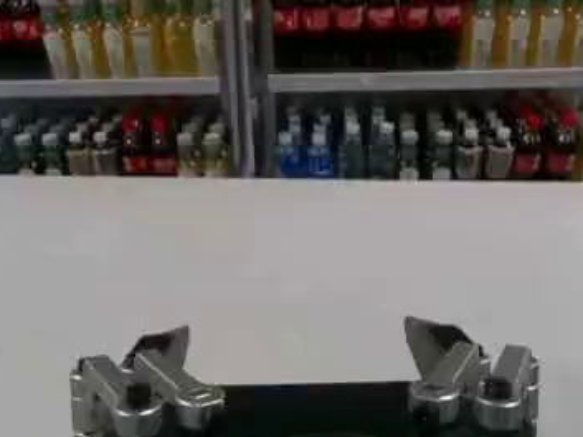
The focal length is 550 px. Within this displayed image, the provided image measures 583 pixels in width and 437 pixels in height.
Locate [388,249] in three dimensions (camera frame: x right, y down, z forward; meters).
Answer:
(0.085, 0.027, 0.478)

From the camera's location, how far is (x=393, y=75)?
48.36 inches

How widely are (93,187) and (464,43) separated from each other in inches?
37.05

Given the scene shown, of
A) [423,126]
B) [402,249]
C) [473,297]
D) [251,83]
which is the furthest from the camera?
[423,126]

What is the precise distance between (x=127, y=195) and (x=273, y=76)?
29.05 inches

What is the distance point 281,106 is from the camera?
1.481m

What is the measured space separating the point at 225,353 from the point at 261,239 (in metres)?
0.150

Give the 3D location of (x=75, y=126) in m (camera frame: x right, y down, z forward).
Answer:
(-0.599, -0.255, 1.505)

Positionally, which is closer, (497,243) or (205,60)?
(497,243)

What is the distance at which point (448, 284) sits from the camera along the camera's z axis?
16.96 inches

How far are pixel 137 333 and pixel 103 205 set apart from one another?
22.3 cm

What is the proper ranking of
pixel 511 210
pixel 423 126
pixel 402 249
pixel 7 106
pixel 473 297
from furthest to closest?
pixel 7 106 > pixel 423 126 > pixel 511 210 > pixel 402 249 > pixel 473 297

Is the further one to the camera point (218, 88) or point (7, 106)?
point (7, 106)

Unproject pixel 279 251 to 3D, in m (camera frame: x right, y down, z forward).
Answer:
(-0.010, 0.029, 0.481)

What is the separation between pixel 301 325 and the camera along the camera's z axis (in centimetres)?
39.3

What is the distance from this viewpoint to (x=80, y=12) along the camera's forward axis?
126.8 centimetres

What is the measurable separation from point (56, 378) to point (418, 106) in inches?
51.00

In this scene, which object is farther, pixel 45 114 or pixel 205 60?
pixel 45 114

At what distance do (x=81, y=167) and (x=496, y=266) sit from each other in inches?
47.93

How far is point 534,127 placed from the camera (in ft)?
4.214

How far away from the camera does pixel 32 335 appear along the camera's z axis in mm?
391

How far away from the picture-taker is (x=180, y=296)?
16.86 inches

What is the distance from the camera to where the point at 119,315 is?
1.343ft
